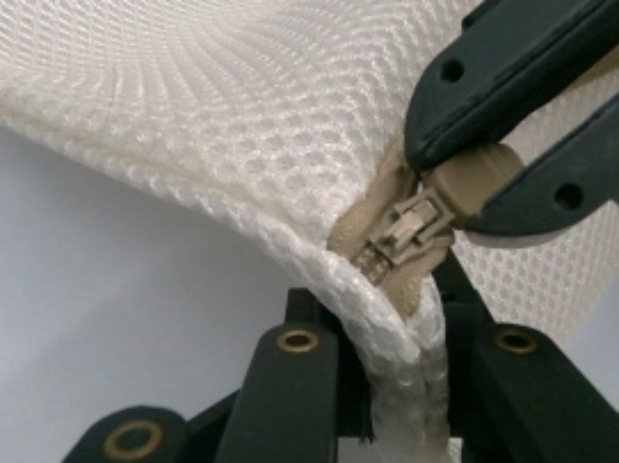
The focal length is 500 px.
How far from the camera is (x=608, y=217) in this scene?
0.598 ft

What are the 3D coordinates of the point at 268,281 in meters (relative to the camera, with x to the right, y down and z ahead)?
(-0.013, 0.016, 0.158)

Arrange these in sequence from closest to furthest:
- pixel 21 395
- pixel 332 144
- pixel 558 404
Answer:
pixel 558 404
pixel 332 144
pixel 21 395

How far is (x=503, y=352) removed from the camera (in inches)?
2.68

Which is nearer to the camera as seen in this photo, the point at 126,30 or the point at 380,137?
the point at 380,137

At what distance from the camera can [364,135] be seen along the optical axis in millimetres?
89

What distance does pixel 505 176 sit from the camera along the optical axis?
7.8 centimetres

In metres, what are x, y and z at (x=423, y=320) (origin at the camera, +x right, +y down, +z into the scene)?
(0.018, 0.014, 0.077)

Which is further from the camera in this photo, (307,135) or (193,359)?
(193,359)

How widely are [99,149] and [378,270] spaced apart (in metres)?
0.06

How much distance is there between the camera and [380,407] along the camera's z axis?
0.277 ft

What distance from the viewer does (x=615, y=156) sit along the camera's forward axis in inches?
3.05

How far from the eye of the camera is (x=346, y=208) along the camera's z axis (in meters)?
0.08

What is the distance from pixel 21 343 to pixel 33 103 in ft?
0.24

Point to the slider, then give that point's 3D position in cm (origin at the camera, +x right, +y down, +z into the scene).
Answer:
(407,229), at (1.6, 0.0, 7.9)

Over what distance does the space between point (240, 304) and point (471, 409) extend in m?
0.09

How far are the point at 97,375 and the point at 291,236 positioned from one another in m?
0.09

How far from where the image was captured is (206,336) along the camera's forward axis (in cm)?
14.8
